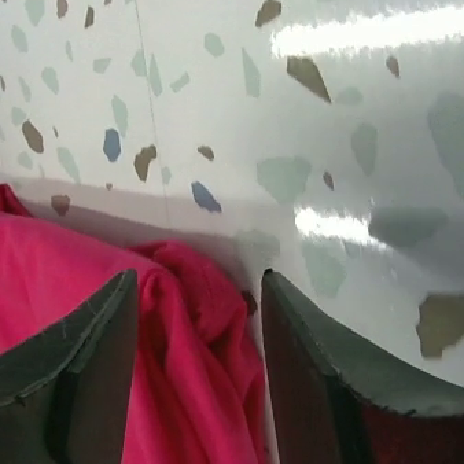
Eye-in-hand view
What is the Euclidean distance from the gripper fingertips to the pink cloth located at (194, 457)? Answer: 0.087 m.
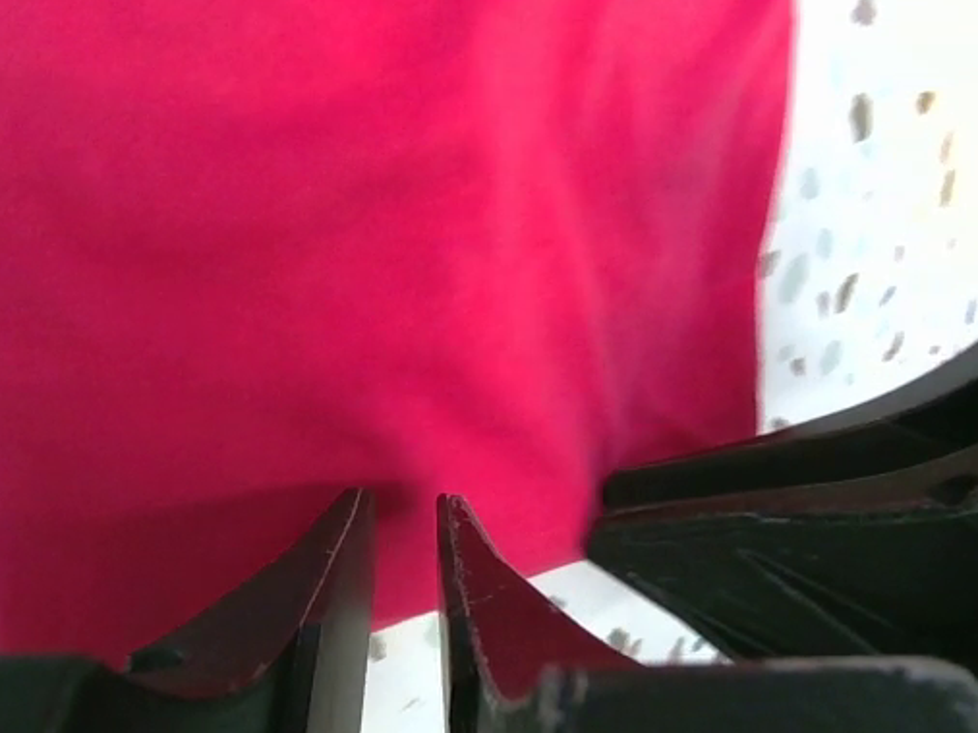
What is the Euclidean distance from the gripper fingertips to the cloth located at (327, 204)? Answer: 0.060 m.
